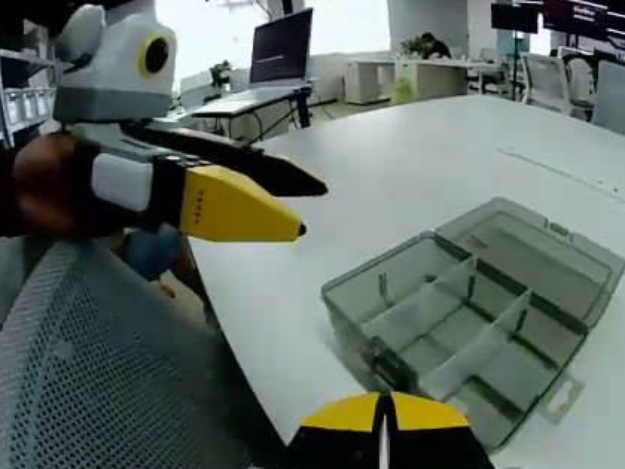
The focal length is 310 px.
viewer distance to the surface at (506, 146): 21.4 inches
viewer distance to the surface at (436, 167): 19.4 inches
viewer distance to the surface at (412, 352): 8.5 inches
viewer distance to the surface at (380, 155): 22.6 inches
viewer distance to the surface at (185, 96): 86.5 inches
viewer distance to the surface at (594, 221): 11.6 inches
